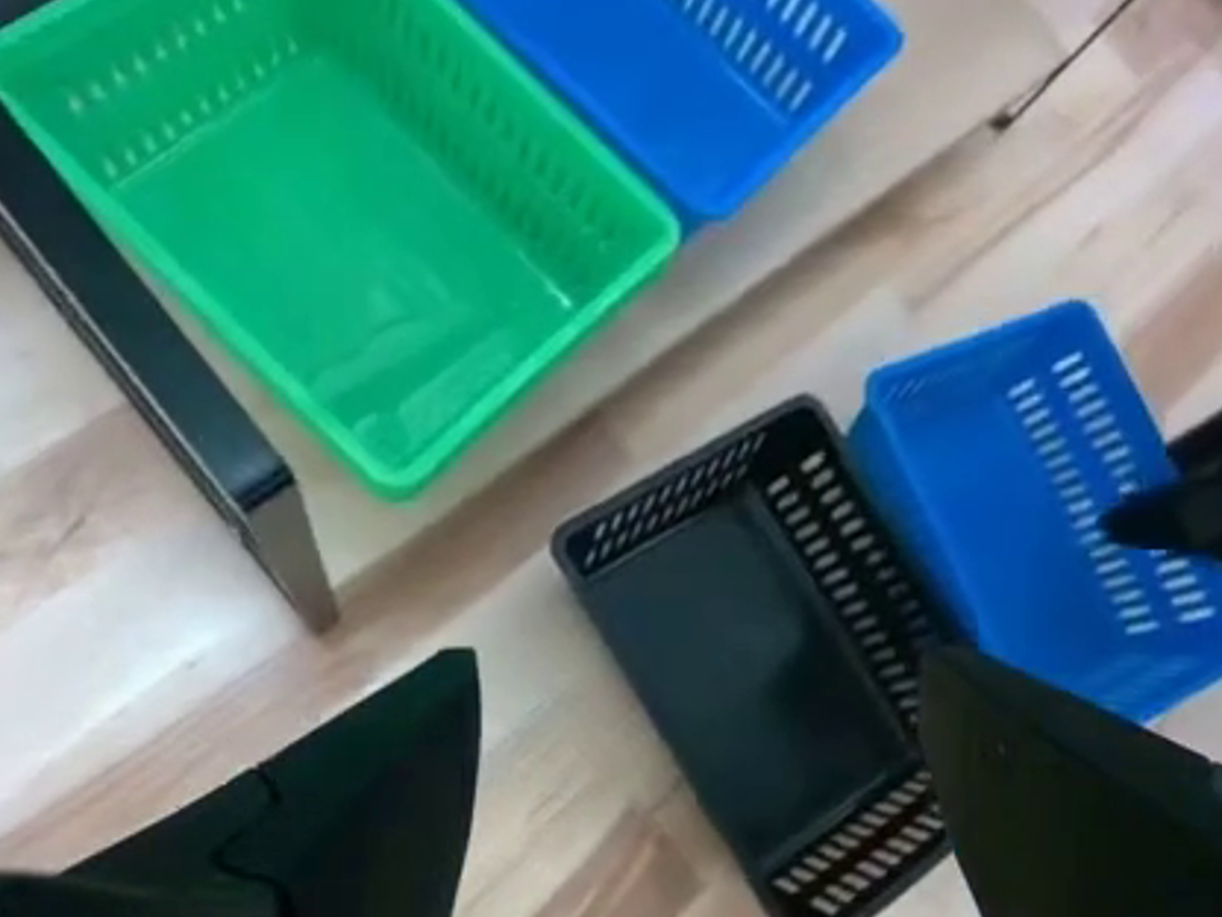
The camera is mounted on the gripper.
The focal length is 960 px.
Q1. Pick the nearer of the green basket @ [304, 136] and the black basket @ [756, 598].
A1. the green basket

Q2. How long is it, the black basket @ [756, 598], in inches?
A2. about 6.3 in

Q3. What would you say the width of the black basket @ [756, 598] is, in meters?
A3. about 0.111 m

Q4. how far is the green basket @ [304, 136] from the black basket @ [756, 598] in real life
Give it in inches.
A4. about 9.1 in

